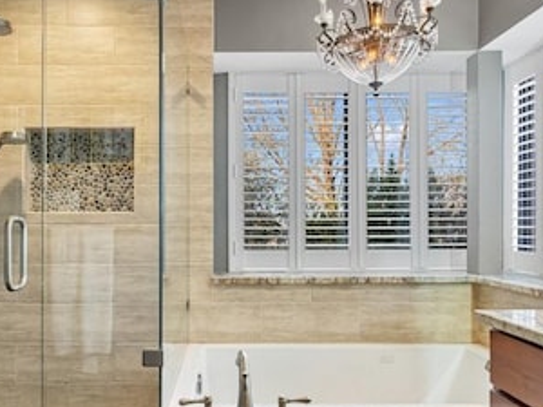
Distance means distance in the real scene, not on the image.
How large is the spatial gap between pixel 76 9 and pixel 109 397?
1.58 meters

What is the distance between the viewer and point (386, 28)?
2155 millimetres

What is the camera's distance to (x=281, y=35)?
118 inches

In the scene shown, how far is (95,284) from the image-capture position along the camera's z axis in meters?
2.26

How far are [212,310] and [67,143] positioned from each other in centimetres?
116

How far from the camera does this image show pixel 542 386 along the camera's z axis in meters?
1.37

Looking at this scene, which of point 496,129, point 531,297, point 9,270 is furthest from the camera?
point 496,129

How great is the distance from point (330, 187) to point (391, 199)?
0.35 m

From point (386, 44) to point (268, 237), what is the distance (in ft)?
4.53

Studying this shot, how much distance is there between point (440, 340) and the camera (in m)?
3.03

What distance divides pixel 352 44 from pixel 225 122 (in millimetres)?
1206

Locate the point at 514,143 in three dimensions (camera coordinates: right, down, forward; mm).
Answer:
(1259, -307, 3098)

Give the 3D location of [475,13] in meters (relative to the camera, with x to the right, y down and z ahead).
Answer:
(1.05, -0.99, 3.11)

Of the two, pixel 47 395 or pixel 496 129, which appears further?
pixel 496 129

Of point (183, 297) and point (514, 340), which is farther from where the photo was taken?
point (183, 297)

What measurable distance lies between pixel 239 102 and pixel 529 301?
1.79 metres

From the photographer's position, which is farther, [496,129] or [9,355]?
[496,129]

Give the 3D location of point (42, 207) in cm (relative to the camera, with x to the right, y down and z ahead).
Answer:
(-94, 2, 223)

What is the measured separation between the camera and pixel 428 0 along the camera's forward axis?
1.98m

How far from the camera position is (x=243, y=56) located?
9.99 feet

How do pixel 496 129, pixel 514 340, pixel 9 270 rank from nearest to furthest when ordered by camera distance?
pixel 514 340
pixel 9 270
pixel 496 129

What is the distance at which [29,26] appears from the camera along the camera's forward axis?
2.19 m

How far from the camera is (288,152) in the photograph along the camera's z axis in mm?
3219
